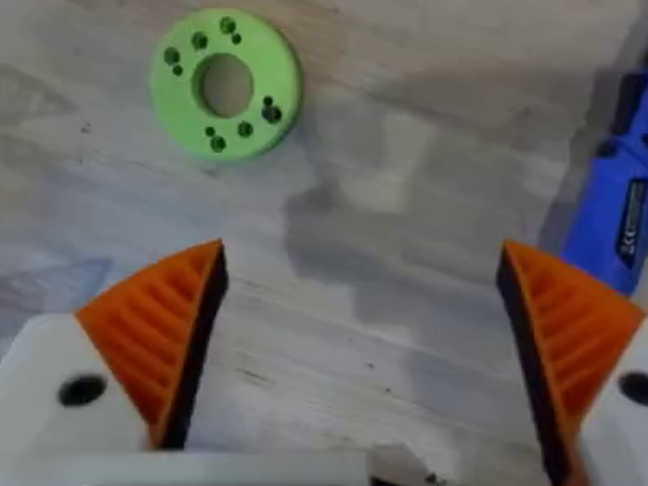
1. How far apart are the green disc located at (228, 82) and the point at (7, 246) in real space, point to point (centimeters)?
18.8 cm
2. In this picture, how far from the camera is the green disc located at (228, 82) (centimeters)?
36.5 cm
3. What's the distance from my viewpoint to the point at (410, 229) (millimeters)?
383 mm
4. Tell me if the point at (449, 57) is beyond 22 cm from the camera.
Yes
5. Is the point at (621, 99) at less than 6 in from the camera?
No
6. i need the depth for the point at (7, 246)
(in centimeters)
40.7 cm
